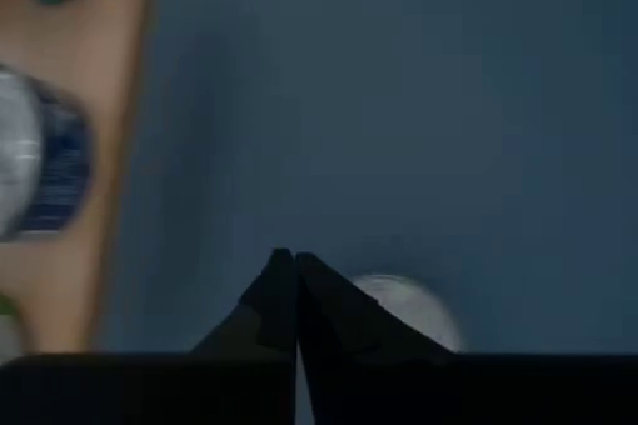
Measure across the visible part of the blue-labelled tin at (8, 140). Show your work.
Real size ≈ 7.8 cm
Opposite edges: (8, 68), (8, 240)
Apparent size = 240 − 68 = 172 px
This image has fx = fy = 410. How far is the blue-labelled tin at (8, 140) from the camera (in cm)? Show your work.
Distance = focal length × real size ÷ apparent size = 410 × 7.8 ÷ 172 = 18.6 cm
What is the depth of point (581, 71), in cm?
24.7
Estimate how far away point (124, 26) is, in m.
0.199
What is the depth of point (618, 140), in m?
0.237
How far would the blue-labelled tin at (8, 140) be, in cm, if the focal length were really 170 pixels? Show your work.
Distance = focal length × real size ÷ apparent size = 170 × 7.8 ÷ 172 = 7.7 cm
